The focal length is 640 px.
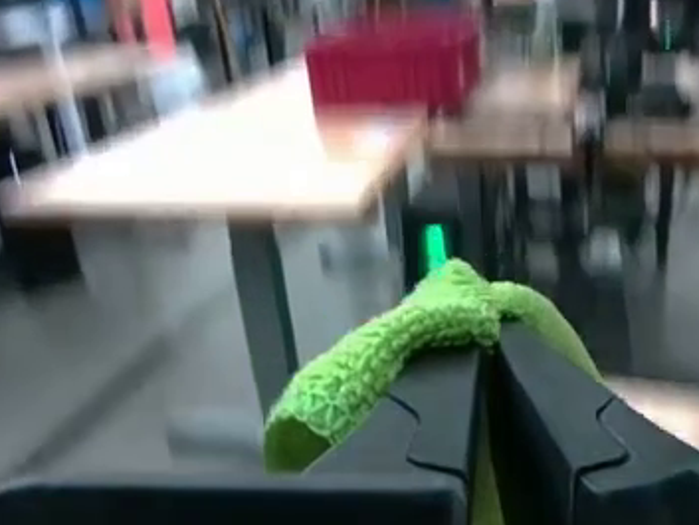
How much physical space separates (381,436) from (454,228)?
6.057 feet

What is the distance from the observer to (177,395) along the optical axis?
7.065ft

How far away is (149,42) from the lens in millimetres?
4511

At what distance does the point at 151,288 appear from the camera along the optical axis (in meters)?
2.897

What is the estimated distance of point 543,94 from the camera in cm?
165.3

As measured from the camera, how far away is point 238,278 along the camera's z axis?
1529 mm

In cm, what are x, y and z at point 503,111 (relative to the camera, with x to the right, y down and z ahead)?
(38.2, -37.2, 153.9)

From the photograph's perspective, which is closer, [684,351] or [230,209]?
[230,209]

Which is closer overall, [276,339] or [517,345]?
[517,345]

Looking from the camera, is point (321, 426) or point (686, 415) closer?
point (321, 426)

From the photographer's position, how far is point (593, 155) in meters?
1.250

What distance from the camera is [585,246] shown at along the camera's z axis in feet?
8.324

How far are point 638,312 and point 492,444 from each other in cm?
224.6

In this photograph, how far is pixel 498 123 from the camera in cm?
146.1

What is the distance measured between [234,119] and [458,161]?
73.0 centimetres

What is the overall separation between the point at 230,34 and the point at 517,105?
347.7cm

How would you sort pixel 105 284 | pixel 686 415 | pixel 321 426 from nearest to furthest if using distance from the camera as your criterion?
pixel 321 426 → pixel 686 415 → pixel 105 284

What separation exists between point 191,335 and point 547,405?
2.493 meters

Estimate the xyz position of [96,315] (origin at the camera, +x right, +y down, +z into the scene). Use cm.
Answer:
(-100.6, 21.1, 271.6)

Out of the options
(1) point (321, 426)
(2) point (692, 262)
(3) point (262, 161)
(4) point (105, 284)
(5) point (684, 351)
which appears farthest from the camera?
(4) point (105, 284)

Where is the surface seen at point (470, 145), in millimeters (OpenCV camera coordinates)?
(258, -249, 1339)

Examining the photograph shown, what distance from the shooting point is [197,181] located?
1.298m

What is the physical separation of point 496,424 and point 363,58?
1.652 meters
